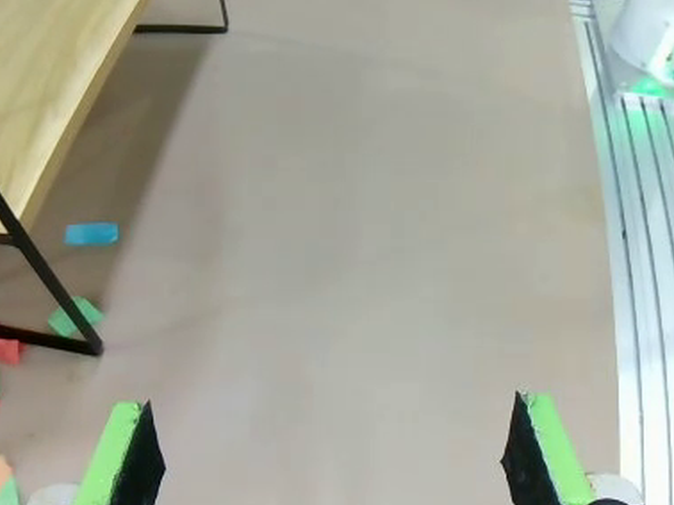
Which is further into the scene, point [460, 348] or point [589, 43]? point [589, 43]
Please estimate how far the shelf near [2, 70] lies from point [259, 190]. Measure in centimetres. 24.2
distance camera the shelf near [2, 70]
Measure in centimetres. 42.7
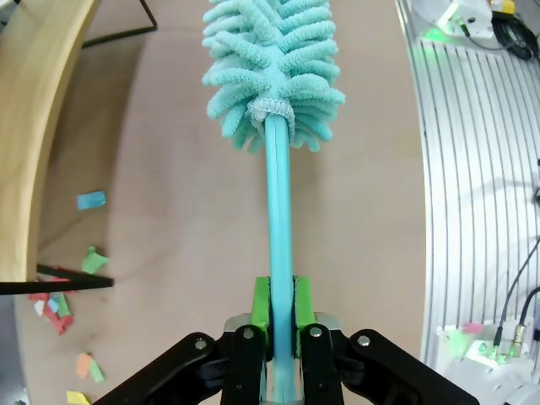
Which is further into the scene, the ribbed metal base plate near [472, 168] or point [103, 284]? ribbed metal base plate near [472, 168]
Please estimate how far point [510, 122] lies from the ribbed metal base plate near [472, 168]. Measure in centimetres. 17.9
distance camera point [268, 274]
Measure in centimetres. 34.9
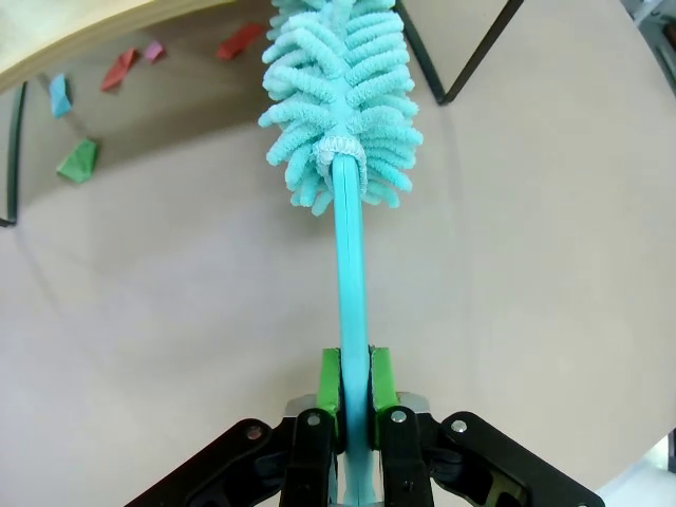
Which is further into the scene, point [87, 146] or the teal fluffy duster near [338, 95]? point [87, 146]
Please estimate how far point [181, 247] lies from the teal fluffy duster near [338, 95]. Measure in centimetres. 18.6
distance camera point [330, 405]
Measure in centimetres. 11.5
